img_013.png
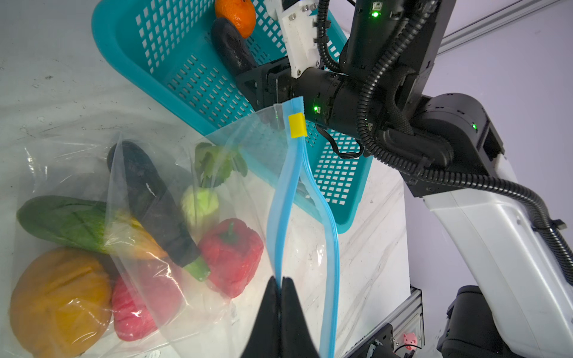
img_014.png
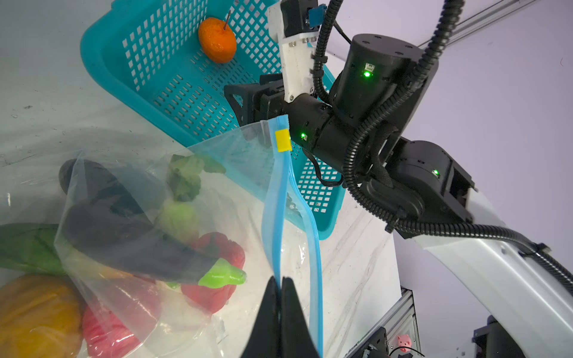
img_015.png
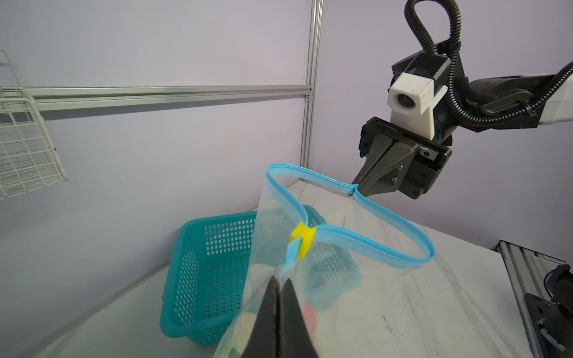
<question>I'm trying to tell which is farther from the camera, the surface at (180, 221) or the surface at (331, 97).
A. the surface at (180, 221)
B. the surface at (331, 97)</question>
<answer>B</answer>
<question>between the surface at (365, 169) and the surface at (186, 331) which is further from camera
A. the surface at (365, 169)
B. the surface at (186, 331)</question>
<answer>B</answer>
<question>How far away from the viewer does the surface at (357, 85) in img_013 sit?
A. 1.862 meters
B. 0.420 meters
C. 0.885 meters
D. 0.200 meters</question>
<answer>D</answer>
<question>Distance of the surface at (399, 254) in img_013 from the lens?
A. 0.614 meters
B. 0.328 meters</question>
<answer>A</answer>
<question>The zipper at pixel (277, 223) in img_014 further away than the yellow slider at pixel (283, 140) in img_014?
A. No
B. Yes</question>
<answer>A</answer>
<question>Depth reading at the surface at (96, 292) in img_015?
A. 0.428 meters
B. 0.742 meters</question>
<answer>A</answer>
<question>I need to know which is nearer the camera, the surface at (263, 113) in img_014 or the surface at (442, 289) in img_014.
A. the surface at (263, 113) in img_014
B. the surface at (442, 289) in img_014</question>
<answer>A</answer>
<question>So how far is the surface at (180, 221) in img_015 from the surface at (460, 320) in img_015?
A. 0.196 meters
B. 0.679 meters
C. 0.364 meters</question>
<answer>B</answer>
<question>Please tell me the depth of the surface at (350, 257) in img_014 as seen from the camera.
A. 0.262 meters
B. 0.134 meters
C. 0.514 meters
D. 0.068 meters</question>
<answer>C</answer>
